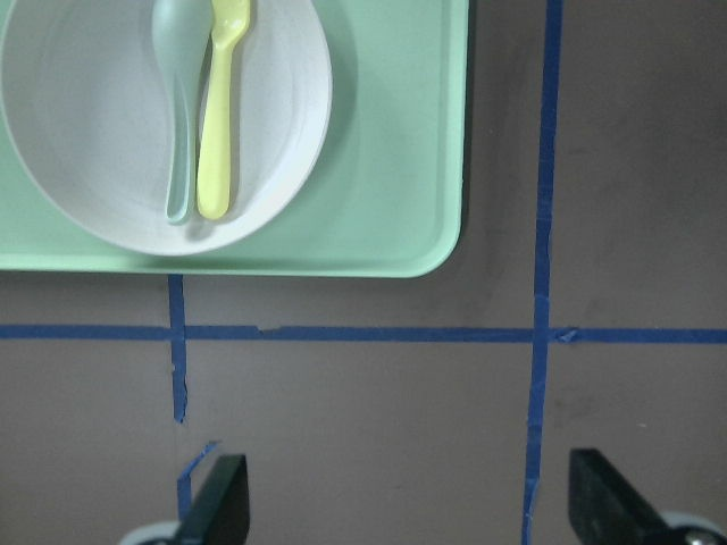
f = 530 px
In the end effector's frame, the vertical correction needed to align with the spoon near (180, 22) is 8 inches up.
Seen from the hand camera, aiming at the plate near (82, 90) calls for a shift up.
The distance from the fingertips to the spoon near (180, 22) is 11 inches.
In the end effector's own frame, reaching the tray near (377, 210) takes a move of 0 inches left, 3 inches up and 8 inches forward.
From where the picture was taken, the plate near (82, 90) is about 13 inches away.
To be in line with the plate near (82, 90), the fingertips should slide 8 inches left.
